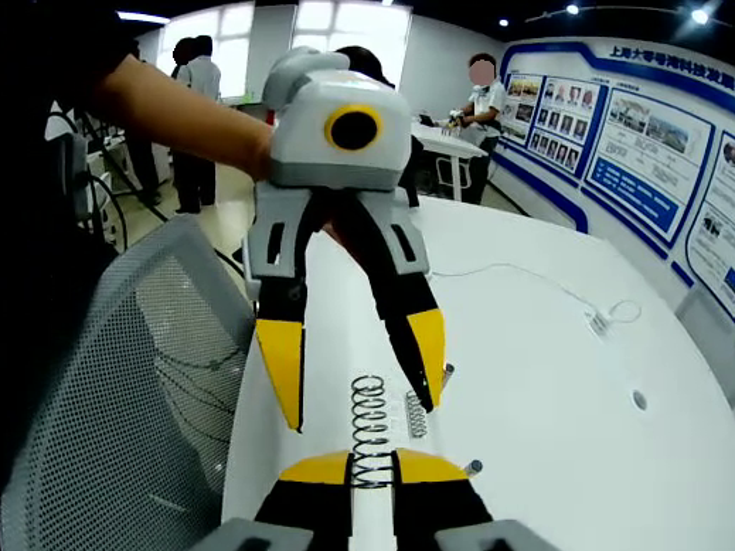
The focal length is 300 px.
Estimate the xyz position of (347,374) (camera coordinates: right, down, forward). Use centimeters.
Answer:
(-2.2, 10.8, 31.5)

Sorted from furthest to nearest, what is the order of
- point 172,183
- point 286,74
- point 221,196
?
point 172,183 > point 221,196 > point 286,74

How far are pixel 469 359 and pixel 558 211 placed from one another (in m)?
3.08

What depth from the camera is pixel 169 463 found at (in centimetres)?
19.1

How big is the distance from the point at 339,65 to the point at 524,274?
0.55 m

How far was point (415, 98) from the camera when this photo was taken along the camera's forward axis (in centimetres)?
391.3

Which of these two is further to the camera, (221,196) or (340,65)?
(221,196)

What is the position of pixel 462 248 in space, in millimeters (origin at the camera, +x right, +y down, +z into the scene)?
(197, -59, 604)

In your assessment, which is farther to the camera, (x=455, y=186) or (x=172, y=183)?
(x=172, y=183)

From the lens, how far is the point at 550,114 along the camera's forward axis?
2.62m

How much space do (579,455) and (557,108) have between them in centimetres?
359.9

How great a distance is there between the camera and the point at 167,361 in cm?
23.8

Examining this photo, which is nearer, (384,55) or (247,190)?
(247,190)

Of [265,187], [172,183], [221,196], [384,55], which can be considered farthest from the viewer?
[384,55]

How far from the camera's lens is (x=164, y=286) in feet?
0.83

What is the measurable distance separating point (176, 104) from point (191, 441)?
330mm

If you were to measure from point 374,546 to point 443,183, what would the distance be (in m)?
2.48

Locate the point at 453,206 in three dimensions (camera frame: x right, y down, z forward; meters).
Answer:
(0.244, -0.202, 0.816)

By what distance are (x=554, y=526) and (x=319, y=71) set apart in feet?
1.38

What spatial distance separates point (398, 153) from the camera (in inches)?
6.09

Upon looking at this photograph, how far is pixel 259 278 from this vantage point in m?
0.14

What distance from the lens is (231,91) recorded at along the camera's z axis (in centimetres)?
362.5

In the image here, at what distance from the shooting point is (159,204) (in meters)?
2.51
